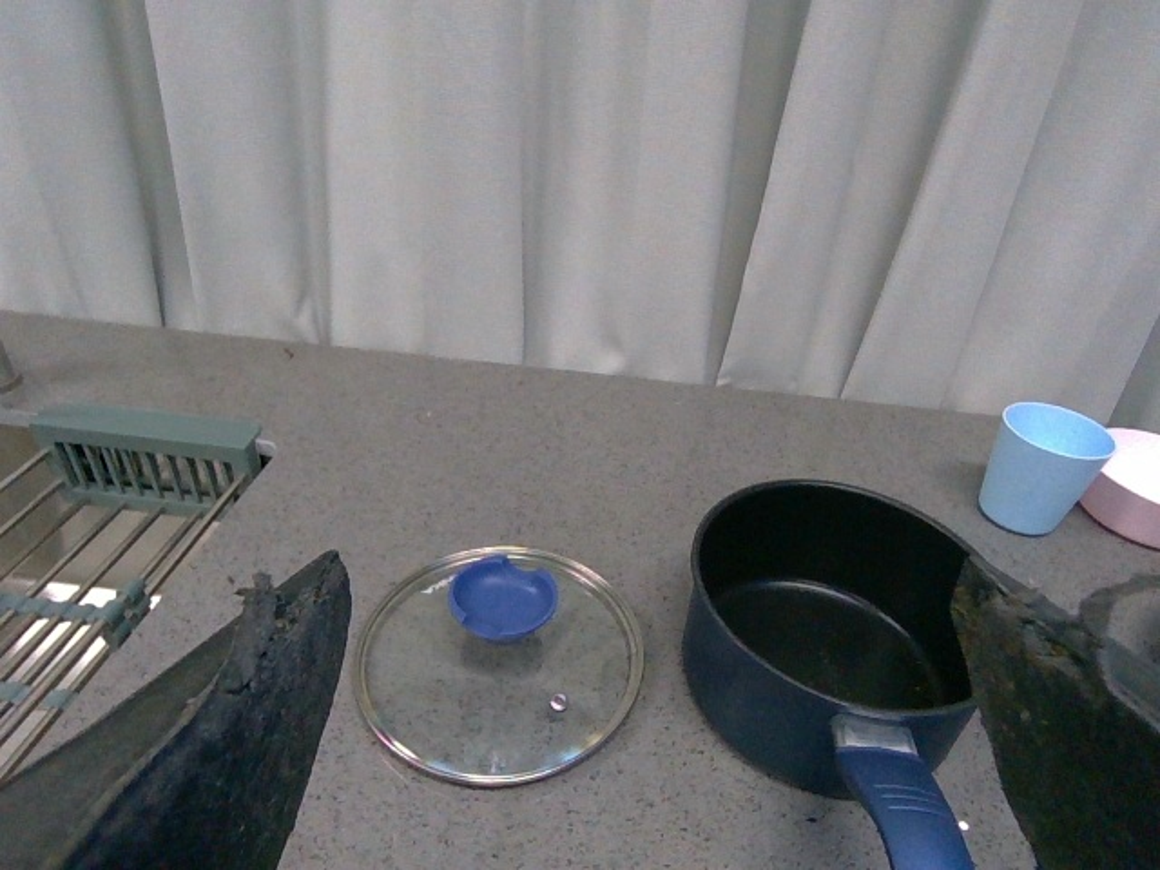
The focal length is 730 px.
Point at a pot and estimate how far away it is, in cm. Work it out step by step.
Location: (827, 669)
Edge pixels: (829, 483), (829, 794)
Size in the image = 794 - 483 = 311 px
Real size: about 17.7 cm
Depth = focal length * real size / size in the image = 730 * 17.7 / 311 = 41.5 cm
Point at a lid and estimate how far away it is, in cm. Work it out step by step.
Location: (501, 711)
Edge pixels: (357, 666), (642, 666)
Size in the image = 642 - 357 = 285 px
Real size: about 16.5 cm
Depth = focal length * real size / size in the image = 730 * 16.5 / 285 = 42.3 cm
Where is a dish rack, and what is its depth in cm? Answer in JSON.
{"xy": [118, 490], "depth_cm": 64.2}
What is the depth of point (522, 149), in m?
0.626
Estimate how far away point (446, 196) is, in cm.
64.9
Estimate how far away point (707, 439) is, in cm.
64.7
